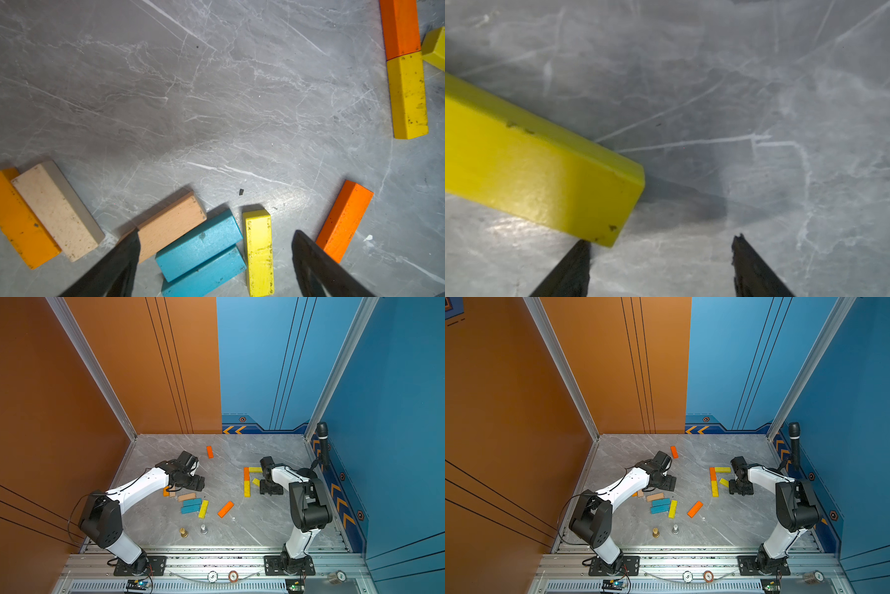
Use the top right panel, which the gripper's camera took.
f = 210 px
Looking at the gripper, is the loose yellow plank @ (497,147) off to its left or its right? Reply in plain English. In the photo, the loose yellow plank @ (497,147) is found to the left of the gripper.
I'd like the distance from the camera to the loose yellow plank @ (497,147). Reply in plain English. From the look of it, the loose yellow plank @ (497,147) is 66 millimeters from the camera.
